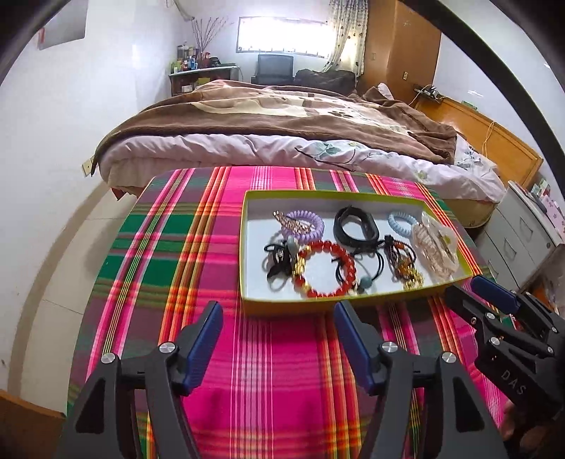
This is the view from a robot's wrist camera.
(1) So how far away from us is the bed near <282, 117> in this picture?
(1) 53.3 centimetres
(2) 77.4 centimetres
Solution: 2
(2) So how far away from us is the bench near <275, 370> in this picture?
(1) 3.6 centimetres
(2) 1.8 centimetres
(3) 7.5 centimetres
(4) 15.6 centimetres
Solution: 4
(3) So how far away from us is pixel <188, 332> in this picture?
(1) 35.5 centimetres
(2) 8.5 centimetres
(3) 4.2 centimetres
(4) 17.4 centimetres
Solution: 2
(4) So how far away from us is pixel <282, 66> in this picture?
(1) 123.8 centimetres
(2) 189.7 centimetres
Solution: 2
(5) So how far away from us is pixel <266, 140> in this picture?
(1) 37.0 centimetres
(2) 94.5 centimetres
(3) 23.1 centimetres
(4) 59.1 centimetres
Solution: 4
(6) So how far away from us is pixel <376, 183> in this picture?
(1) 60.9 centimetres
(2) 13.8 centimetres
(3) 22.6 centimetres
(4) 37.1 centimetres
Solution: 4
